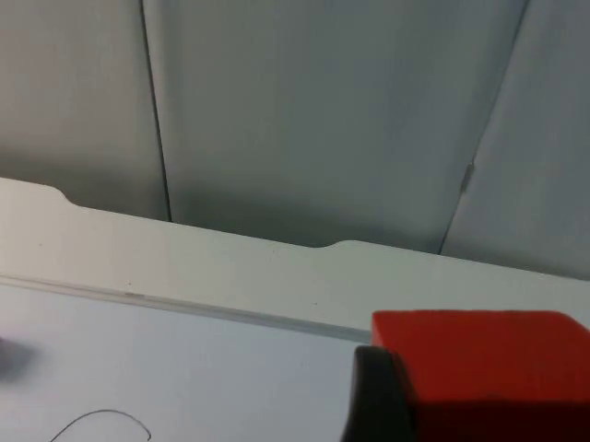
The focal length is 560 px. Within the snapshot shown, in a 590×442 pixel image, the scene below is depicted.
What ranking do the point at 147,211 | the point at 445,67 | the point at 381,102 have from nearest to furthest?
1. the point at 445,67
2. the point at 381,102
3. the point at 147,211

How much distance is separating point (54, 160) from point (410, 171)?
504 millimetres

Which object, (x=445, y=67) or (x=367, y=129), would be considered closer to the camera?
(x=445, y=67)

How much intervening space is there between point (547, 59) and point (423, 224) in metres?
0.258

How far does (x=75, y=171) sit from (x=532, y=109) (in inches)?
24.15

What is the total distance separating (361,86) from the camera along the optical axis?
633 millimetres

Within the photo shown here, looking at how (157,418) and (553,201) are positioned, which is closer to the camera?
(157,418)

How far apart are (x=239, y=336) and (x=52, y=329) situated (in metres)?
0.201

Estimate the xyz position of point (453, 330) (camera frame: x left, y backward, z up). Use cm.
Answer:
(-3.8, -13.5, -2.2)

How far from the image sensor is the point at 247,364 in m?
0.597

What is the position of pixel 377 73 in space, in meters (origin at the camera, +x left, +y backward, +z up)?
(-0.091, -0.619, 0.180)

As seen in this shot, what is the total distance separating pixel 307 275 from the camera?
2.319 ft

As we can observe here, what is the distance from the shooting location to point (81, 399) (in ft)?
1.816

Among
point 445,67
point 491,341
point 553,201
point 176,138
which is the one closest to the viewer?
point 491,341

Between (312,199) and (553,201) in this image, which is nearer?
(553,201)

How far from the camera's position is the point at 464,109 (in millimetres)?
628

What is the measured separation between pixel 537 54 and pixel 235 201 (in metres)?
0.419

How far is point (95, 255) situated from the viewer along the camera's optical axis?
0.704 metres

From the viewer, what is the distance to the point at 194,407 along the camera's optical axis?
1.823 ft

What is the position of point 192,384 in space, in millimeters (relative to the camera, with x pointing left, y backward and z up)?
(104, -574, -150)

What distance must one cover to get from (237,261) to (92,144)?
267 millimetres

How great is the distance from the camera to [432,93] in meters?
0.623

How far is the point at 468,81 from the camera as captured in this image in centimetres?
60.5
